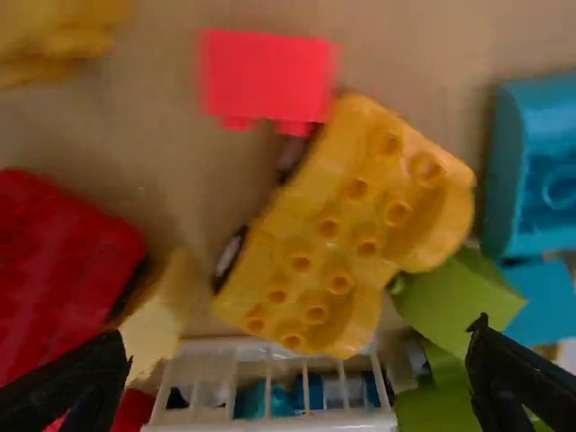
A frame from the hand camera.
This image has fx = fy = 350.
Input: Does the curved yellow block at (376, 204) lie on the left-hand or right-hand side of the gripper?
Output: Right.
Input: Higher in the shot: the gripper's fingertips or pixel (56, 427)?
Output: The gripper's fingertips.
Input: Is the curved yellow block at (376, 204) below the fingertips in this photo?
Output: No.
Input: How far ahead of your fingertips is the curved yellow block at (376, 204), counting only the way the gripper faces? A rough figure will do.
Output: 32mm.
